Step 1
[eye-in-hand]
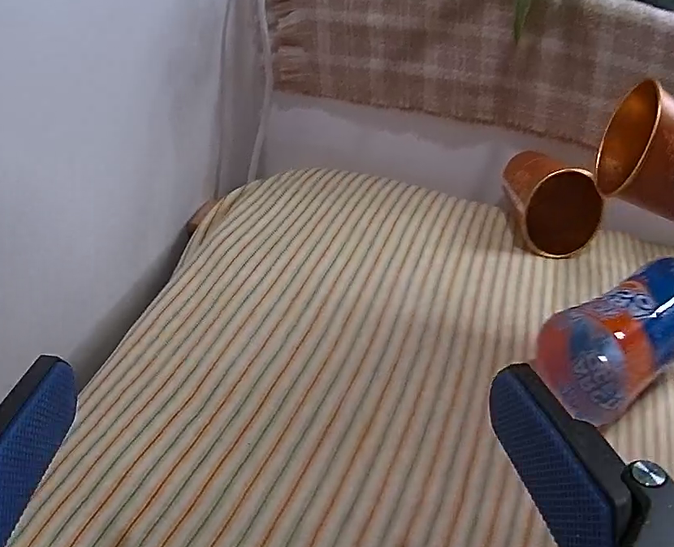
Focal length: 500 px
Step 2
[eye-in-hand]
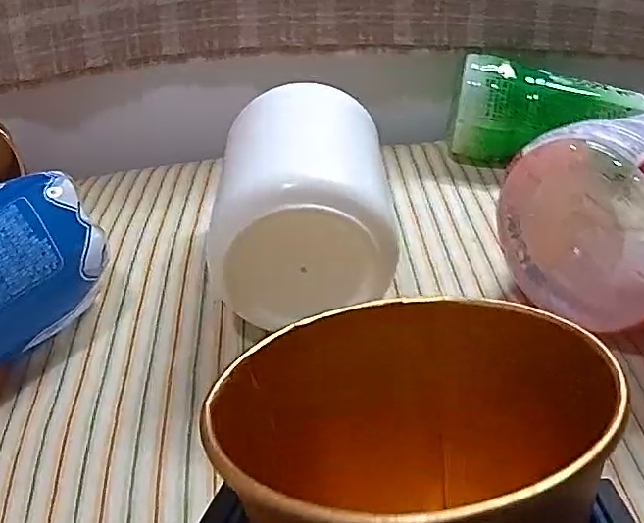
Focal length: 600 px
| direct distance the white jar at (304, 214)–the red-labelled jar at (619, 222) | 11 cm. |
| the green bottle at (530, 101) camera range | 32 cm. |
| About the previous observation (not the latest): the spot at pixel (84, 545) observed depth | 18 cm. |
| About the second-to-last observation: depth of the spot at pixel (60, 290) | 28 cm. |
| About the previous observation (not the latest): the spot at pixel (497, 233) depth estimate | 39 cm. |
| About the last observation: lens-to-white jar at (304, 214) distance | 20 cm. |
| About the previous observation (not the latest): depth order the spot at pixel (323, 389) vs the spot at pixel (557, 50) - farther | The spot at pixel (557, 50). |
